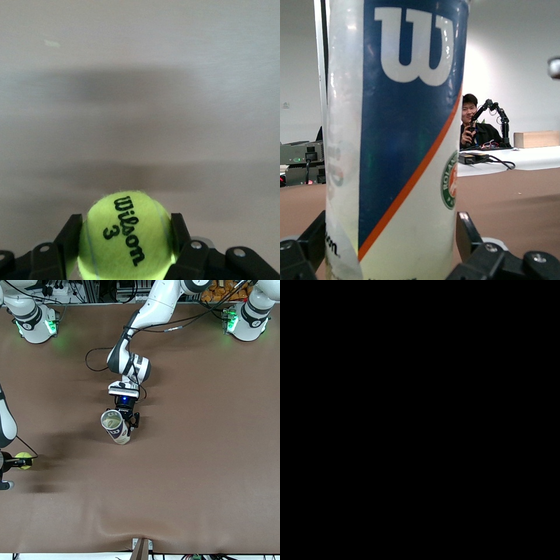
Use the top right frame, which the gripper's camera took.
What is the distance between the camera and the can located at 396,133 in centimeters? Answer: 9.2
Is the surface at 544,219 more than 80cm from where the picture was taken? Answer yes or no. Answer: No.
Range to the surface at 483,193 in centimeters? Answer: 46.3
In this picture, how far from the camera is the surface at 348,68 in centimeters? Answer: 9.2
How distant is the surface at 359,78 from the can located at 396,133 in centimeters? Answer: 2.7
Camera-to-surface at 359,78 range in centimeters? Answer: 9.1
